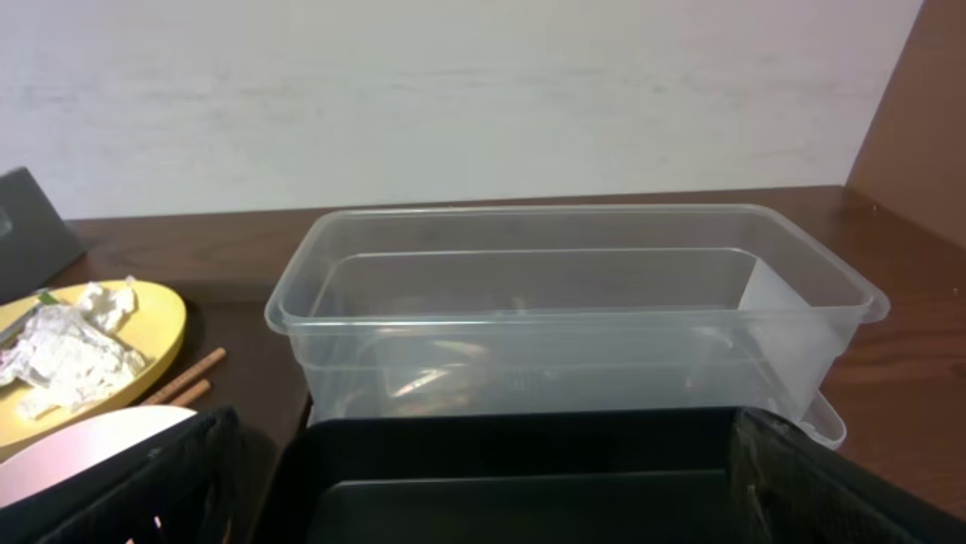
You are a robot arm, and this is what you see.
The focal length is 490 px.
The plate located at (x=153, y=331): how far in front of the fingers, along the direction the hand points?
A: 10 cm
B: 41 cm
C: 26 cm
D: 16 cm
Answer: C
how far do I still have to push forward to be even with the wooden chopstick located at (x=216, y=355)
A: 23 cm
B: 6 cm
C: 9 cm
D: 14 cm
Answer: A
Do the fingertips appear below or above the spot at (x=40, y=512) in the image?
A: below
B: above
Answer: B
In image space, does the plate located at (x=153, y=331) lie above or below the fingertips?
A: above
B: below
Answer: A
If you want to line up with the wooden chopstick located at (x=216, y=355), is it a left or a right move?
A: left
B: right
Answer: A
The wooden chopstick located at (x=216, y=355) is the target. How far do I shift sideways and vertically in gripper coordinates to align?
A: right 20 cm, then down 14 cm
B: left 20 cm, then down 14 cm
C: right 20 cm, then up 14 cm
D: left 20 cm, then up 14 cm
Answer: B
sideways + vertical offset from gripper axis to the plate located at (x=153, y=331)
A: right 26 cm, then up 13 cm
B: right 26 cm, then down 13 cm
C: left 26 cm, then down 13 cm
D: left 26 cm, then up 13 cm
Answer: C
